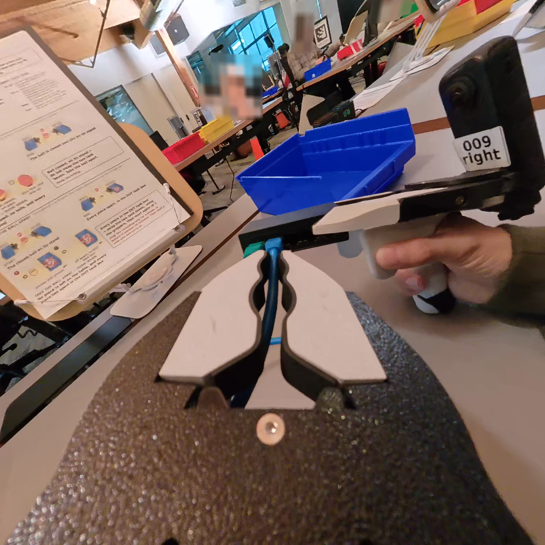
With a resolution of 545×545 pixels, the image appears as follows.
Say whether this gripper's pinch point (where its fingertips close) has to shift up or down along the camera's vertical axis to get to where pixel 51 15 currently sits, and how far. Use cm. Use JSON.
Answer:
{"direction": "up", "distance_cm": 449.7}

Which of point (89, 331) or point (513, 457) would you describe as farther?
point (89, 331)

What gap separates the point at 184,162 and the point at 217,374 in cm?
183.2

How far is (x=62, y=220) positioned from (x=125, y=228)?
93 millimetres

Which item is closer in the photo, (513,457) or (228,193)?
(513,457)

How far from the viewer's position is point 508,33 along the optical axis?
735 mm

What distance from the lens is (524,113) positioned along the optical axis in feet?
0.514

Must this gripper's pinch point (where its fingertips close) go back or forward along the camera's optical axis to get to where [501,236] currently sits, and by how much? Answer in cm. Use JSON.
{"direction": "forward", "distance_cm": 2.1}

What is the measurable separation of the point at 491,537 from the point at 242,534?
0.131 feet

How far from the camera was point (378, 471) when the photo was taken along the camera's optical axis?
4.3 cm

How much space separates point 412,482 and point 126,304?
1.981 ft

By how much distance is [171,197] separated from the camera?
44.0cm

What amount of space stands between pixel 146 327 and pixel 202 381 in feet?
1.406

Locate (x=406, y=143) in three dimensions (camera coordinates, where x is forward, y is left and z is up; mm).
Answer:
(394, -230, 223)

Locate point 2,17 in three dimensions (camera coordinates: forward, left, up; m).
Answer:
(3.203, 3.784, 3.573)

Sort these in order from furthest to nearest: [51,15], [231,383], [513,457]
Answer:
[51,15] → [513,457] → [231,383]

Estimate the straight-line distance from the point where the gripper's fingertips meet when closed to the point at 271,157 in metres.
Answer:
0.497

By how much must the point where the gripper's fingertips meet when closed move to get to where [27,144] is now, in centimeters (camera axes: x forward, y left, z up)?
(23.9, 40.9, 20.4)

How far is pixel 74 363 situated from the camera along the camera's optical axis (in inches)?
17.49

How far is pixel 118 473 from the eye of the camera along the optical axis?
4.3 centimetres

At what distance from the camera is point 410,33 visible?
3085mm

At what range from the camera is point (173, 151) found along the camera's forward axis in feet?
5.342

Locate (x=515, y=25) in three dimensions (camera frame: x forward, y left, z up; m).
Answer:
(0.766, -0.815, 0.829)

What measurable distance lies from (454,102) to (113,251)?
1.596 ft

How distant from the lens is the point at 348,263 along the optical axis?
1.056ft

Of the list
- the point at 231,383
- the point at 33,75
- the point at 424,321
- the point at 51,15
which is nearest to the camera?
the point at 231,383

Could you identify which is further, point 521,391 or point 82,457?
point 521,391
